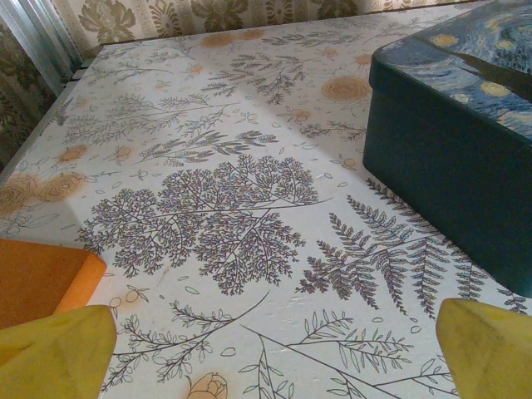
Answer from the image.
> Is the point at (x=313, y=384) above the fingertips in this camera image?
No.
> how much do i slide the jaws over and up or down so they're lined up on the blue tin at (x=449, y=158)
8.2 centimeters right and 2.4 centimeters up in the gripper's own frame.
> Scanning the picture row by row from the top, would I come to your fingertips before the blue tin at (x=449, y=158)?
No.
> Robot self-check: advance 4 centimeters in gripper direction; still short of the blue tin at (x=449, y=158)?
Yes
